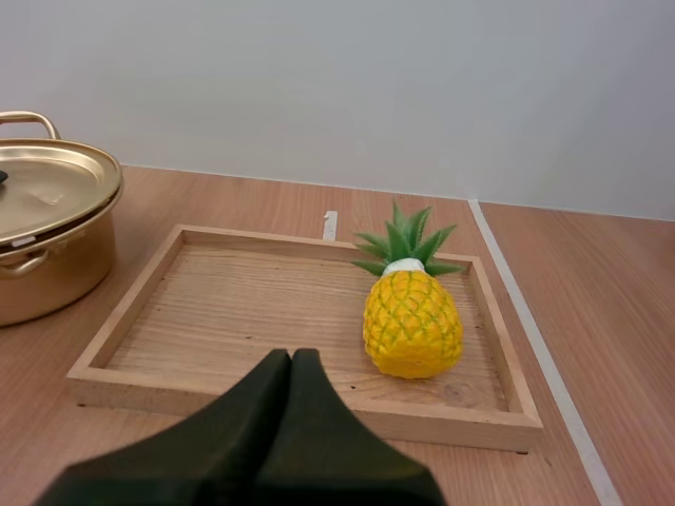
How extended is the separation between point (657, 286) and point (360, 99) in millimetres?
335

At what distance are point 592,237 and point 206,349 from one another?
40.6cm

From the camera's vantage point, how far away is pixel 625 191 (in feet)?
1.532

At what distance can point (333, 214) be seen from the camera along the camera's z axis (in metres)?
0.428

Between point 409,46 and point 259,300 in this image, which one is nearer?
point 259,300

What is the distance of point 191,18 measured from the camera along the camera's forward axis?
37.8 centimetres

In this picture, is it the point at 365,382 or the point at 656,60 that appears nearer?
the point at 365,382

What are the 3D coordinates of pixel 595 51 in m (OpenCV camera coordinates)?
(0.239, -0.195, 0.383)

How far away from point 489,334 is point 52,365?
11.22 inches

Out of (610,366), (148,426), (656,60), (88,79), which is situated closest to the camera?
(148,426)

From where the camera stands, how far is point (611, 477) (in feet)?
0.734

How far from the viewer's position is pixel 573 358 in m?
0.293

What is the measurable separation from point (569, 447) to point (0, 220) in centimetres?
36.1

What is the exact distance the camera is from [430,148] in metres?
0.447

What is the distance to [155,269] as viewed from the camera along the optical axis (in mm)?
297

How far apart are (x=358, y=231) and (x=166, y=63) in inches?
10.01

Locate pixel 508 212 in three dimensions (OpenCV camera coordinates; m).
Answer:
(0.191, -0.051, 0.468)

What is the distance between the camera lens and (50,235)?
24.2cm

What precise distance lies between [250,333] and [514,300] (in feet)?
0.709

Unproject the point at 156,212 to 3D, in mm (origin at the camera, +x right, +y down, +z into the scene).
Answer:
(-183, -44, 401)

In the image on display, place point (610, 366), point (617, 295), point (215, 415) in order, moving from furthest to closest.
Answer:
point (617, 295), point (610, 366), point (215, 415)

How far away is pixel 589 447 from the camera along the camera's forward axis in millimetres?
237

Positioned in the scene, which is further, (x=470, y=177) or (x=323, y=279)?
(x=470, y=177)
